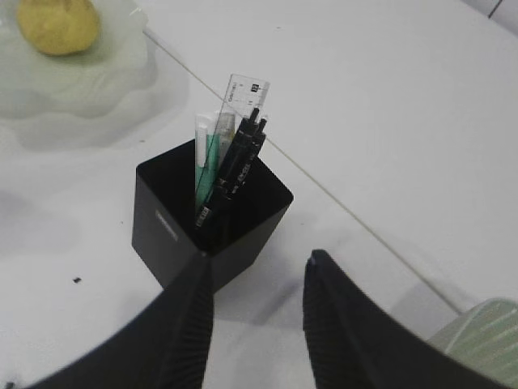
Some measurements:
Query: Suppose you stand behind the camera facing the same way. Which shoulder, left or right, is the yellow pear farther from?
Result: Right.
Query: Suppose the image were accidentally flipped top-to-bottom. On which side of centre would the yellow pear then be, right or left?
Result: Left.
